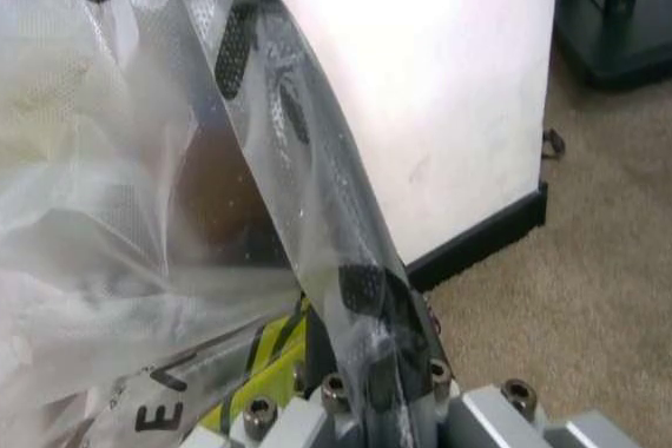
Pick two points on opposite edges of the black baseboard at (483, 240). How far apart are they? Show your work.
True span ≈ 4.8 cm
Edges: (474, 226), (491, 254)
Span in the image = √((491 - 474)² + (254 - 226)²) = 33 px
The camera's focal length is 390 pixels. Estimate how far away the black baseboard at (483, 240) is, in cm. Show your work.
Distance from the camera = focal length · true span / span in the image = 390 · 4.8 / 33 = 56.7 cm
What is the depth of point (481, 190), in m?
0.508
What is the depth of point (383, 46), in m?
0.382
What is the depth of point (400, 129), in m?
0.430
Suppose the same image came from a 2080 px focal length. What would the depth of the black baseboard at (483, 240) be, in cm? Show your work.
Distance from the camera = focal length · true span / span in the image = 2080 · 4.8 / 33 = 302.5 cm
